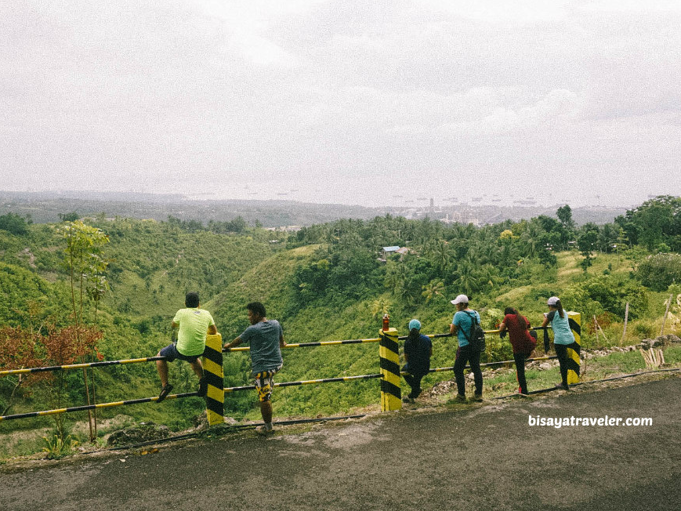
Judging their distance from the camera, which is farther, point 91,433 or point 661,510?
point 91,433

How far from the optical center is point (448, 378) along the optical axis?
52.6 feet

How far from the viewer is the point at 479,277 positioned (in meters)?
41.2

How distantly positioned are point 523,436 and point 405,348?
2.02m

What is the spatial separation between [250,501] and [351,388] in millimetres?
24822

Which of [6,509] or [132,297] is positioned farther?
[132,297]

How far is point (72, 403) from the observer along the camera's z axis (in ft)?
80.3

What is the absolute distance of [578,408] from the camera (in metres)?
5.73

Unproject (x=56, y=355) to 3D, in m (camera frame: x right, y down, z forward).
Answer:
(-4.27, 1.51, 6.73)

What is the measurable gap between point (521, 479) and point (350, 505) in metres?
1.59

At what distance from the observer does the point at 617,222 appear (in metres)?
54.2

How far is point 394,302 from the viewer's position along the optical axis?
4478 centimetres

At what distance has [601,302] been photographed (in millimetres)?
25073

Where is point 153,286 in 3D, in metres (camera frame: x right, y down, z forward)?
(-28.32, 4.75, 67.76)

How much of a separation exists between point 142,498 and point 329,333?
42521 mm

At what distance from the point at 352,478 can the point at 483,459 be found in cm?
134

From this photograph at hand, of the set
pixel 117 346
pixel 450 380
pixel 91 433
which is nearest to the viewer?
pixel 91 433

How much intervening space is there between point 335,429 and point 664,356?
8.63 m

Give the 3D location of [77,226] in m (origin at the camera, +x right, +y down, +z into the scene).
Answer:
(-4.64, -0.51, 7.90)

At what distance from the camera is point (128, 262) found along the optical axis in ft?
230

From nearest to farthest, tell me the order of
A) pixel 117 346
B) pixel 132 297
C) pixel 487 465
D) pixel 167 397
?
pixel 487 465 < pixel 167 397 < pixel 117 346 < pixel 132 297

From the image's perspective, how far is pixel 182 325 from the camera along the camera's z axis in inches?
204

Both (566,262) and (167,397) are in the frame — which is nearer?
(167,397)
